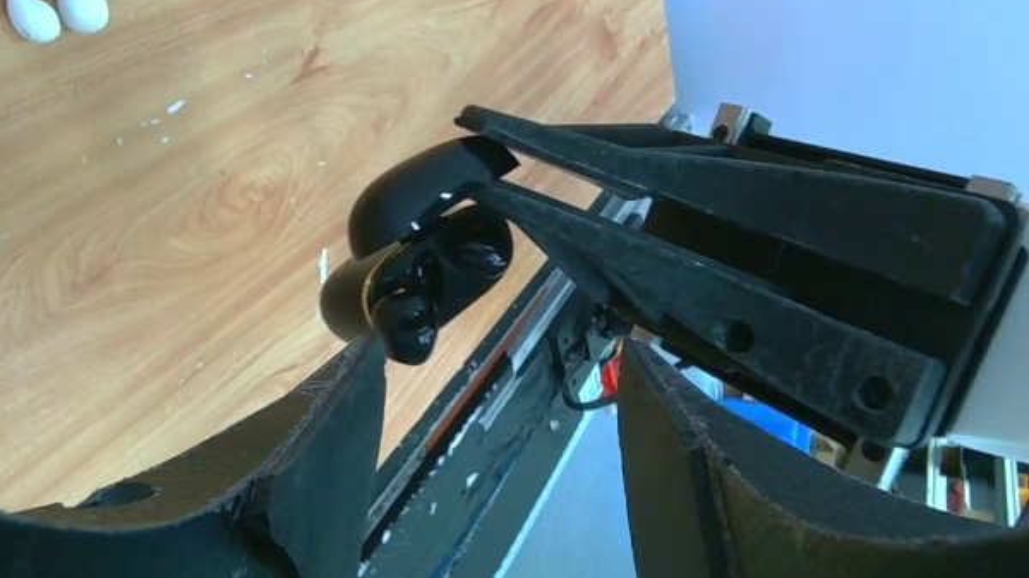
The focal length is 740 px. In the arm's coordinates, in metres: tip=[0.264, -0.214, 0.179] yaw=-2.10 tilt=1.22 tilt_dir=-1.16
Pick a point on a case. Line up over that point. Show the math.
Case: pixel (407, 215)
Where the gripper would land: (44, 302)
Gap right in the picture ~ 0.006 m
Gap up in the picture ~ 0.027 m
Picture right, in the arm's axes = (cos(yaw), sin(yaw)) = (cos(-2.10), sin(-2.10)) = (-0.505, -0.863)
Picture up, in the arm's axes = (-sin(yaw), cos(yaw)) = (0.863, -0.505)
Move = gap right * picture right + gap up * picture up = 0.006 * (-0.505, -0.863) + 0.027 * (0.863, -0.505) = (0.020, -0.019) m
New position = tip + move = (0.264, -0.214) + (0.020, -0.019) = (0.284, -0.233) m
Length of the move = sqrt(0.020**2 + (-0.019)**2) = 0.028 m
Lined up before moving (within 0.02 m)? 0.028 >= 0.02, so no
